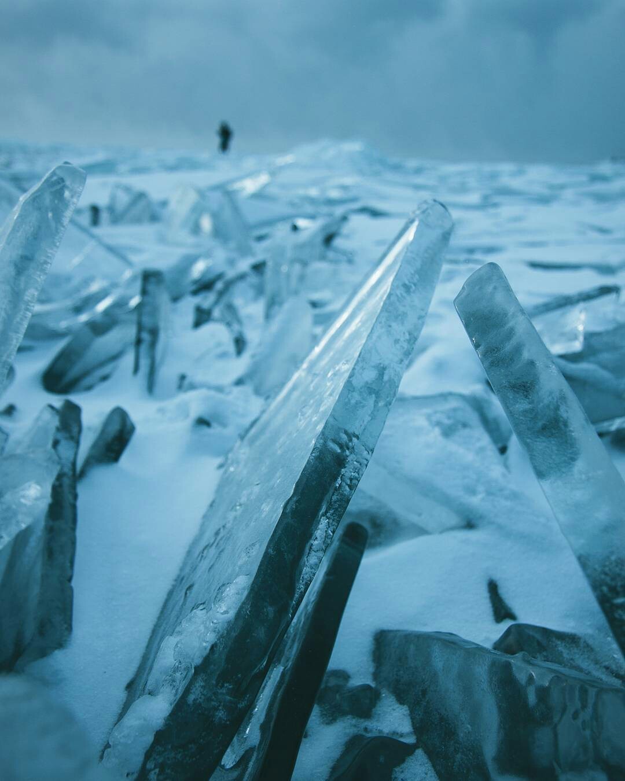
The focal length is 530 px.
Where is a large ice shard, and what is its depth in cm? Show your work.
Pixel: (276, 522)
Opposite edges: (140, 776), (441, 205)
Size in the image = √((441 - 140)² + (776 - 205)²) = 645 px
Actual size ≈ 65.0 cm
Depth = focal length × actual size / size in the image = 530 × 65.0 / 645 = 53.4 cm
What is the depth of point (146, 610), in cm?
75.4
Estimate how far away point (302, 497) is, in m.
0.510
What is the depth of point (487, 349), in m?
0.599
